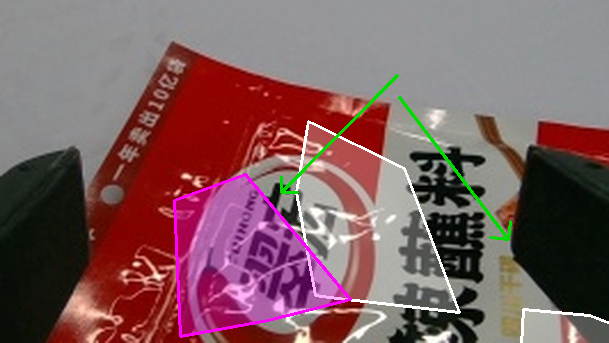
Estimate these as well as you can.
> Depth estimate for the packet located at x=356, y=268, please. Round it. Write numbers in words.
eighteen centimetres
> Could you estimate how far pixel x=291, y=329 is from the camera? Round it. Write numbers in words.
sixteen centimetres
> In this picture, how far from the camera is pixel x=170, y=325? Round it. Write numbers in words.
sixteen centimetres
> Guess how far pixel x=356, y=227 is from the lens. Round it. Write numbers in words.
nineteen centimetres
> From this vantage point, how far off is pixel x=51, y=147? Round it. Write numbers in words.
twenty-one centimetres
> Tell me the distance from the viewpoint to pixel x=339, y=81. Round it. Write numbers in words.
twenty-four centimetres
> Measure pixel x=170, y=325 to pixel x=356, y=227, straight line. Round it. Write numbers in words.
seven centimetres
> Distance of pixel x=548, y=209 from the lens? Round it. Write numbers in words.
nine centimetres
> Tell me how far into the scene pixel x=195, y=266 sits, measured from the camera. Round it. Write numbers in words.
seventeen centimetres
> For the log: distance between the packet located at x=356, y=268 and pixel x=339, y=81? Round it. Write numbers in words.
ten centimetres
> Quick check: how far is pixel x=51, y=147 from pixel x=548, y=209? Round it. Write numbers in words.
nineteen centimetres
